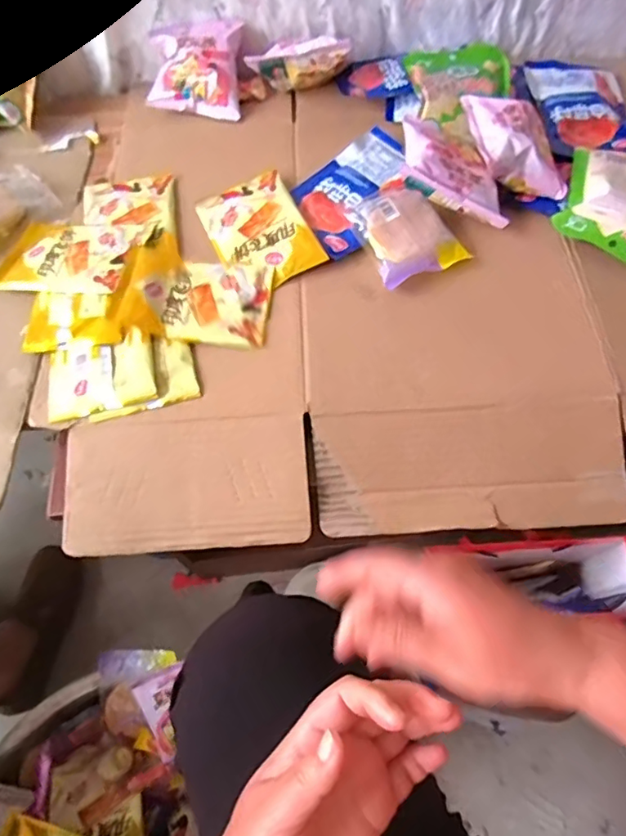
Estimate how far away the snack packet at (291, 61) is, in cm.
66.3
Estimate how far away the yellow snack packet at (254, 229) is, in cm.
59.3
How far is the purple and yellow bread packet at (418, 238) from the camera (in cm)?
56.7
